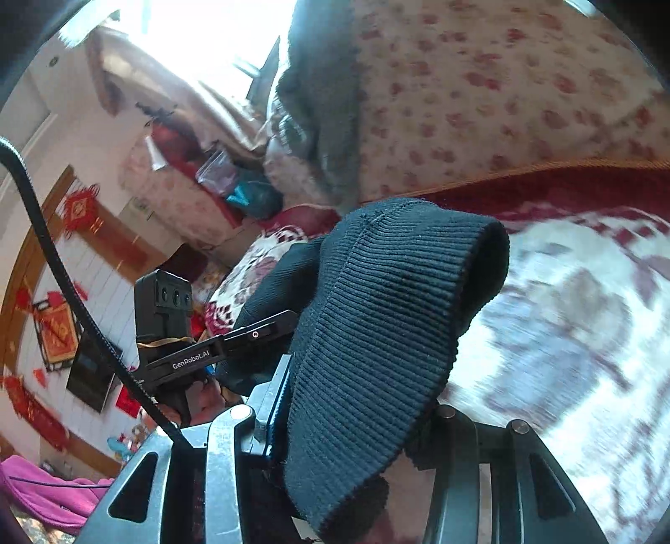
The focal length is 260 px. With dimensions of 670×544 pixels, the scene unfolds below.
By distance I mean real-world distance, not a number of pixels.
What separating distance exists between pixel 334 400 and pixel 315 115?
63.7 cm

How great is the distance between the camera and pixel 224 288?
84.0 centimetres

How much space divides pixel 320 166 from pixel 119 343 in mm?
2124

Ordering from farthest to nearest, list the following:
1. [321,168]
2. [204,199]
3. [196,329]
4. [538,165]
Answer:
[196,329], [204,199], [321,168], [538,165]

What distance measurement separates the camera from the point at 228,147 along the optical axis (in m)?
0.97

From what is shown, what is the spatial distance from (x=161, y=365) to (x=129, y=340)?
2.15m

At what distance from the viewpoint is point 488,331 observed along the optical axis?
0.590 feet

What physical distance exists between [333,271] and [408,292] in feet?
0.12

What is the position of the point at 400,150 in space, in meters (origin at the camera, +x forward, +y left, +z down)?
(0.425, -0.120, -0.277)

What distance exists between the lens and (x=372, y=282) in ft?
0.26

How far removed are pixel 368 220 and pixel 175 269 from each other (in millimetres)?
1741

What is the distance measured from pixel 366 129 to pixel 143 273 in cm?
201.3

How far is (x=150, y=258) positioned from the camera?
1669 mm

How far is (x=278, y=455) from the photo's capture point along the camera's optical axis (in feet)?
0.23

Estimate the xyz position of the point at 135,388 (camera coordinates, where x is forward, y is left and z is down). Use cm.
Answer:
(5.6, 6.0, 2.7)

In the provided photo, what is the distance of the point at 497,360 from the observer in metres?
0.16

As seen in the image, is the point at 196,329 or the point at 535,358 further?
the point at 196,329

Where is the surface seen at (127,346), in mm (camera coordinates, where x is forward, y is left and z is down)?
(1596, 1738, 417)

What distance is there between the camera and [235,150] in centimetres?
97.3

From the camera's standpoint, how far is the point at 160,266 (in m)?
1.48

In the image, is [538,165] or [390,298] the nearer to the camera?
[390,298]

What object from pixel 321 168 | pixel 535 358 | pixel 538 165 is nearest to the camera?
pixel 535 358
